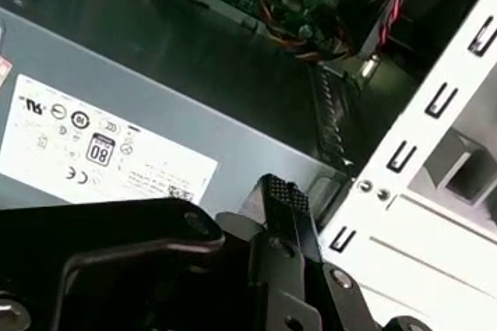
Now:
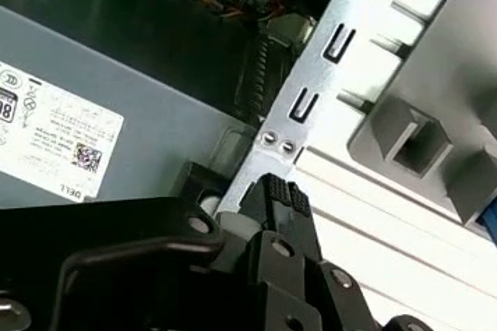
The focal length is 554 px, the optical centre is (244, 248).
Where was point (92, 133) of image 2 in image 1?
[185, 176]
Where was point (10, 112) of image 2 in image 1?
[106, 156]
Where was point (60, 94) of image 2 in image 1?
[157, 140]
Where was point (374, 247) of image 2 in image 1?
[416, 268]
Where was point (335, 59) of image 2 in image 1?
[436, 115]
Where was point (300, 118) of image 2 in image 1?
[397, 168]
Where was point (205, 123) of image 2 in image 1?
[297, 168]
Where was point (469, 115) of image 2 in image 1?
out of view
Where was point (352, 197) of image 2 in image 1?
[397, 220]
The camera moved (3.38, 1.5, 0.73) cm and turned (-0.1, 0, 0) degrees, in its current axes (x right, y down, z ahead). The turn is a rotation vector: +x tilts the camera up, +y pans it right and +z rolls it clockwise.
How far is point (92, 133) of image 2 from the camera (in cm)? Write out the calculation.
In image 1: (185, 176)
Lens distortion: small
Corrected for the turn = (185, 176) rotated by (0.1, 0, 0) degrees = (185, 175)
Disparity in x = 185 - 92 = 93 px
Pixels from centre = 185 - 244 = -59 px
Depth = (focal length · move right - pixels from centre · move ahead) / disparity = (554 · 3.38 - (-59) · 0.73) / 93 = (1872.52 - (-43.07)) / 93 = 1915.59 / 93 = 20.6 cm
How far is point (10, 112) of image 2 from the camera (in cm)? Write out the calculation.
In image 1: (106, 156)
Lens distortion: small
Corrected for the turn = (106, 156) rotated by (0.1, 0, 0) degrees = (106, 155)
Disparity in x = 106 - 10 = 96 px
Pixels from centre = 106 - 244 = -138 px
Depth = (focal length · move right - pixels from centre · move ahead) / disparity = (554 · 3.38 - (-138) · 0.73) / 96 = (1872.52 - (-100.74)) / 96 = 1973.26 / 96 = 20.6 cm
